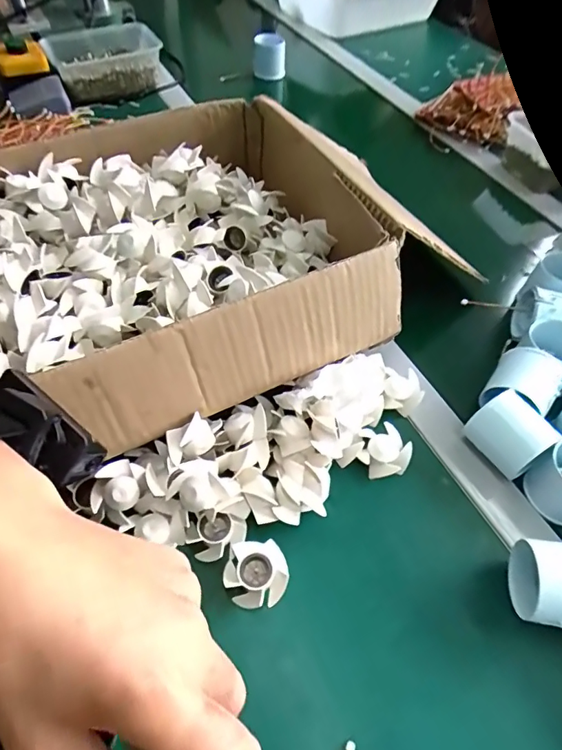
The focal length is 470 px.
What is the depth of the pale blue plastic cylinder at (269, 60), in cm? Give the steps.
Opposite edges: (269, 32), (269, 81)
Physical size ≈ 8.4 cm
Size in the image = 81 − 32 = 49 px
Depth = focal length × physical size / size in the image = 470 × 8.4 / 49 = 80.6 cm
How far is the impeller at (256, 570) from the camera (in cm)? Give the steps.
Opposite edges: (253, 541), (253, 609)
Physical size ≈ 4.7 cm
Size in the image = 609 − 541 = 68 px
Depth = focal length × physical size / size in the image = 470 × 4.7 / 68 = 32.5 cm
